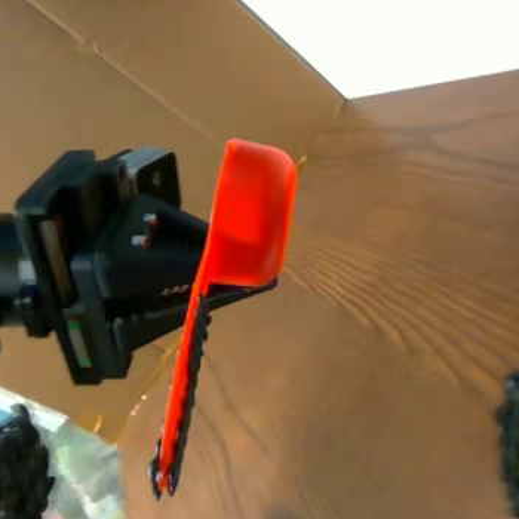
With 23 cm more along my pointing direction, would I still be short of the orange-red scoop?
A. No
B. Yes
A
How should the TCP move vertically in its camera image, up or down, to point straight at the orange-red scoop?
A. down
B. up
B
